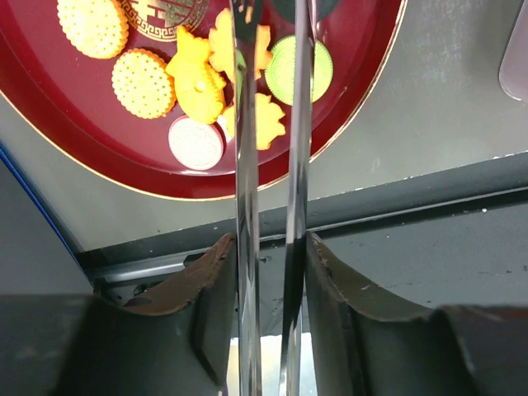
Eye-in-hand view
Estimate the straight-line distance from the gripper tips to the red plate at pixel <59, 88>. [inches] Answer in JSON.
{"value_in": 9.1}

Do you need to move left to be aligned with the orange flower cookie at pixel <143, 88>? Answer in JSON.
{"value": true}

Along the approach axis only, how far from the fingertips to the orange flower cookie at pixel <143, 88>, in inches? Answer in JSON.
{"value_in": 5.0}

